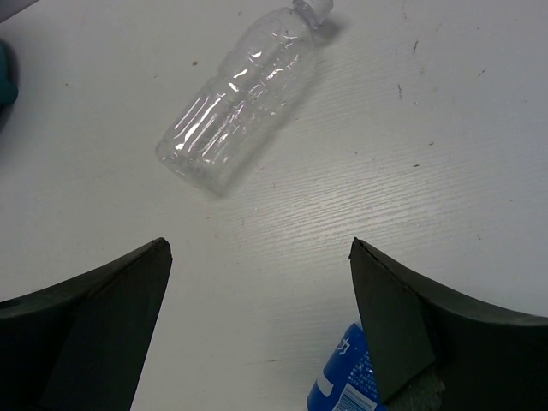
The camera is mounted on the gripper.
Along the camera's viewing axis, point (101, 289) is 3.5 inches out.
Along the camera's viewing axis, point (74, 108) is 17.4 inches out.
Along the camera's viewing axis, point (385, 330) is 4.1 inches out.
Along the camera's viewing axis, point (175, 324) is 13.3 inches out.
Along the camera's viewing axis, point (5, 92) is 18.8 inches out.
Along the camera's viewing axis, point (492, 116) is 10.4 inches out.
